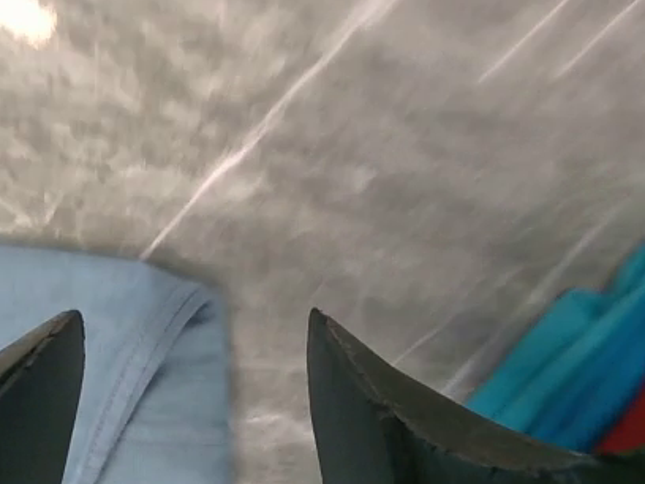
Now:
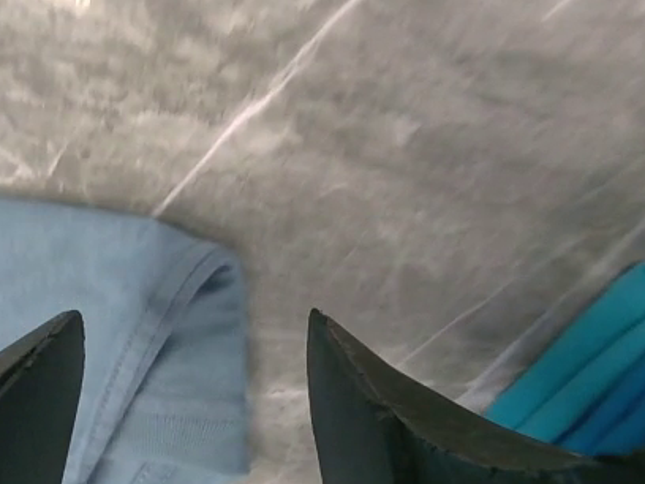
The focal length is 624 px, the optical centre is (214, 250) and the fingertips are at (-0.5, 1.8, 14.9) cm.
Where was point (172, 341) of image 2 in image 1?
[161, 372]
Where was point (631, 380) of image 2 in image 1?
[568, 393]
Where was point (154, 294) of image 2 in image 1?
[144, 330]
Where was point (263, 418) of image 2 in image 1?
[243, 442]
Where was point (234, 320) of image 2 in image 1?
[217, 351]
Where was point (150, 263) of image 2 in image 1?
[141, 301]
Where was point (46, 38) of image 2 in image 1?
[45, 103]
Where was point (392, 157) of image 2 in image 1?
[353, 202]
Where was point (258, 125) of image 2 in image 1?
[234, 176]
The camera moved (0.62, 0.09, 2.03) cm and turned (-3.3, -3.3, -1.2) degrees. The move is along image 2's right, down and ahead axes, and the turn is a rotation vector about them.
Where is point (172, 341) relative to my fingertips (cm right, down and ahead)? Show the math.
Same point in image 1: (161, 372)
Lens distortion: small
Without the rotation = (161, 372) rotated by (3.3, 3.3, 1.2) degrees = (195, 334)
Parallax in x = 195 - 172 = 23 px
Pixels from centre = 195 - 214 = -19 px
Depth = (focal length * move right - pixels from centre * move ahead) / parallax = (624 * 0.62 - (-19) * 2.03) / 23 = (386.88 - (-38.57)) / 23 = 425.45 / 23 = 18.5 cm
Right of the camera = (x - centre x) * depth / focal length = (172 - 214) * 18.5 / 624 = -1.2 cm
Down from the camera = (y - centre y) * depth / focal length = (341 - 250) * 18.5 / 624 = 2.7 cm
From the fingertips = (right, down, depth) - fingertips = (-1.2, 2.7, 18.5) - (-0.5, 1.8, 14.9) = (-0.7, 0.9, 3.6) cm
Between the fingers? no
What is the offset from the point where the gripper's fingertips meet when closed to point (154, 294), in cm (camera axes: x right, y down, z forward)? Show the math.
Same point in image 1: (144, 330)
Lens distortion: small
Without the rotation = (144, 330) rotated by (3.3, 3.3, 1.2) degrees = (179, 292)
Parallax in x = 179 - 154 = 25 px
Pixels from centre = 179 - 214 = -35 px
Depth = (focal length * move right - pixels from centre * move ahead) / parallax = (624 * 0.62 - (-35) * 2.03) / 25 = (386.88 - (-71.05)) / 25 = 457.93 / 25 = 18.3 cm
Right of the camera = (x - centre x) * depth / focal length = (154 - 214) * 18.3 / 624 = -1.8 cm
Down from the camera = (y - centre y) * depth / focal length = (294 - 250) * 18.3 / 624 = 1.3 cm
From the fingertips = (right, down, depth) - fingertips = (-1.8, 1.3, 18.3) - (-0.5, 1.8, 14.9) = (-1.3, -0.5, 3.4) cm
Between the fingers? no
